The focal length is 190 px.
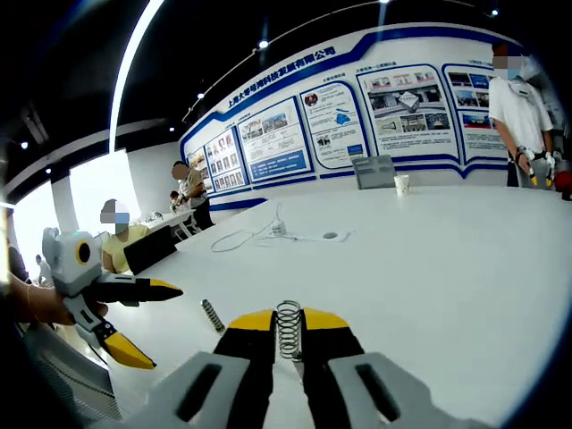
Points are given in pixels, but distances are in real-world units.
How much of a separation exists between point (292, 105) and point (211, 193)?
2791 millimetres

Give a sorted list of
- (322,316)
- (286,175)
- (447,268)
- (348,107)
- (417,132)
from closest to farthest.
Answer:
(322,316)
(447,268)
(417,132)
(348,107)
(286,175)

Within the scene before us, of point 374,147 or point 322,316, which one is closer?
point 322,316

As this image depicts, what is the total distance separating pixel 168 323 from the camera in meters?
0.259

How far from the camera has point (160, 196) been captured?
3.856 meters

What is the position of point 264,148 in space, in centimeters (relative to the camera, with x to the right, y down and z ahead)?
(-38.5, -110.5, 271.1)

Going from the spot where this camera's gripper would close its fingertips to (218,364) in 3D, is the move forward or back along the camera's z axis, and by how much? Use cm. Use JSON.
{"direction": "back", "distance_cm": 7.7}

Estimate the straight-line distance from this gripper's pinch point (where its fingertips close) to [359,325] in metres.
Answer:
0.137

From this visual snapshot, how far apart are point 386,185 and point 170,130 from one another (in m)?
5.000

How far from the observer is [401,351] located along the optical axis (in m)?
0.142

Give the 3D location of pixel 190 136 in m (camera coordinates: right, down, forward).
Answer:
(-2.356, -2.030, 3.729)

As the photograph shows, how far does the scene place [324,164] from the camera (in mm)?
2270

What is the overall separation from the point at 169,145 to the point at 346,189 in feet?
15.037

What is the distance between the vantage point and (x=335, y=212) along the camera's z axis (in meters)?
0.701

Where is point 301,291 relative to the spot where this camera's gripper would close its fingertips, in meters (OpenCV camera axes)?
(0.017, 0.059, 0.180)

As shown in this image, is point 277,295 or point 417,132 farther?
point 417,132

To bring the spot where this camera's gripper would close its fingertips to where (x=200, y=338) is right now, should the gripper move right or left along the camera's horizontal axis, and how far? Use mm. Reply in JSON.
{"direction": "left", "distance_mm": 141}

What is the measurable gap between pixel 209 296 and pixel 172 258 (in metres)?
0.383

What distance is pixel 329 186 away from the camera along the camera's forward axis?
2.369 meters

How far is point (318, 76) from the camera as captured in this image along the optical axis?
1.780 metres

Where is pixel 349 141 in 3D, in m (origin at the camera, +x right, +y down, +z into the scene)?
(0.702, -0.921, 1.964)

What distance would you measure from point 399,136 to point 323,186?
118.4 centimetres

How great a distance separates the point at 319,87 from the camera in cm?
184.7

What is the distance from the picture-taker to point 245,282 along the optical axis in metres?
0.370

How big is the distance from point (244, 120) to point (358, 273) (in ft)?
10.056

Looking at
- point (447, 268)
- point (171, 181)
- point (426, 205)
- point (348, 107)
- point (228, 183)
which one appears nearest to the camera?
point (447, 268)

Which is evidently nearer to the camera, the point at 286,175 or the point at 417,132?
the point at 417,132
